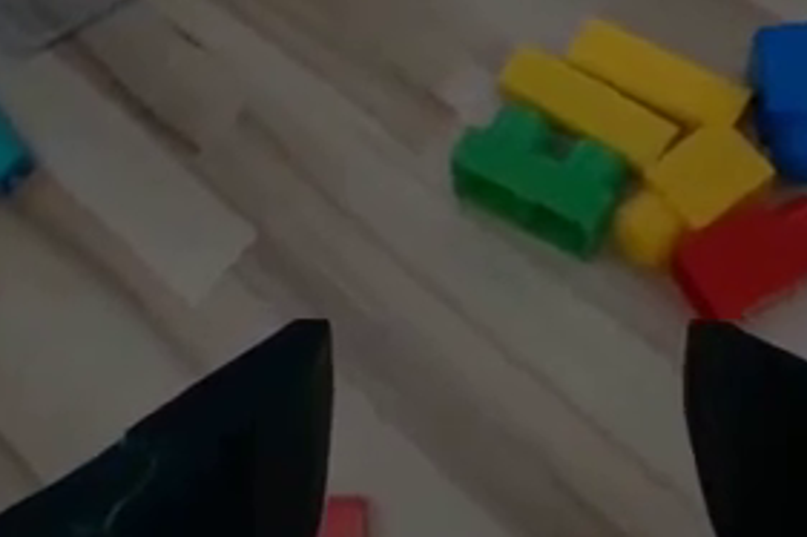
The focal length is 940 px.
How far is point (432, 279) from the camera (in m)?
0.386
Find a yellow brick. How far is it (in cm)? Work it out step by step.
Position in the image: (587, 107)
Endpoints: (507, 63), (666, 150)
Size in pixels = sqrt((666 - 507)^2 + (150 - 63)^2) = 181 px
Actual size ≈ 7.7 cm
Depth = focal length * actual size / size in pixels = 940 * 7.7 / 181 = 40.0 cm
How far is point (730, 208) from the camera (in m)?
0.346
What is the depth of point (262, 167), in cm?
41.9
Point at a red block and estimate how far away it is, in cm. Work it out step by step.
Position in the image: (753, 254)
Endpoints: (733, 210), (782, 294)
Size in pixels = sqrt((782 - 733)^2 + (294 - 210)^2) = 97 px
Actual size ≈ 3.5 cm
Depth = focal length * actual size / size in pixels = 940 * 3.5 / 97 = 33.9 cm
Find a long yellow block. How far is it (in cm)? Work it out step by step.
Position in the image: (716, 173)
Endpoints: (675, 208), (746, 141)
Size in pixels = sqrt((746 - 675)^2 + (208 - 141)^2) = 98 px
Actual size ≈ 3.8 cm
Depth = focal length * actual size / size in pixels = 940 * 3.8 / 98 = 36.4 cm
